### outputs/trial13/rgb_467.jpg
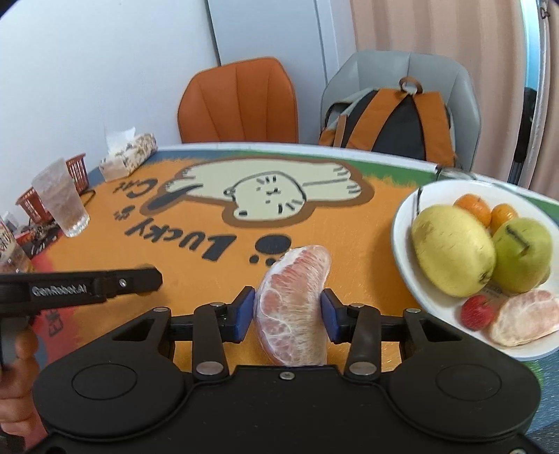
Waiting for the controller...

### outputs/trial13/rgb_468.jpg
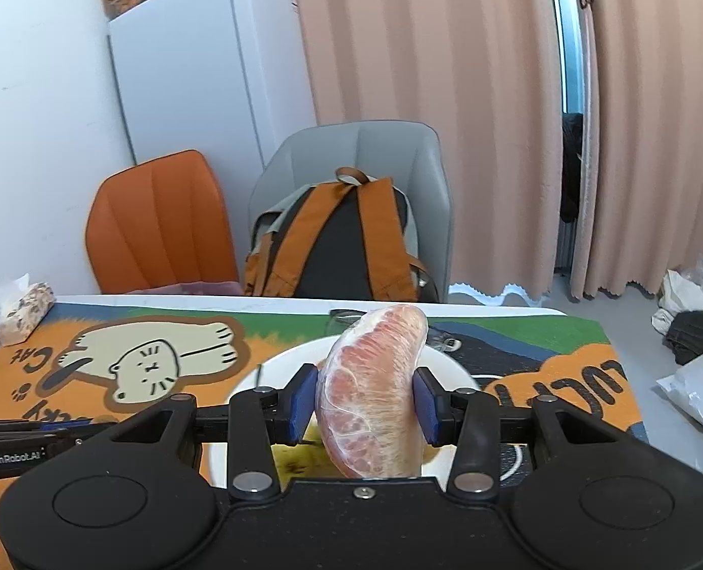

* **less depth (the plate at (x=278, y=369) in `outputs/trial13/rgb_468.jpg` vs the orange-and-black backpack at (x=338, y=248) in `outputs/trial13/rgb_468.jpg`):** the plate
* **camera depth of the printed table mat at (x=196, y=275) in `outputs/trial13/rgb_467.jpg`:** 246 millimeters
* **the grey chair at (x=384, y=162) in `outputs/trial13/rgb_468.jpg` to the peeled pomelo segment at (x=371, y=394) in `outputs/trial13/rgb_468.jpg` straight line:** 689 millimeters
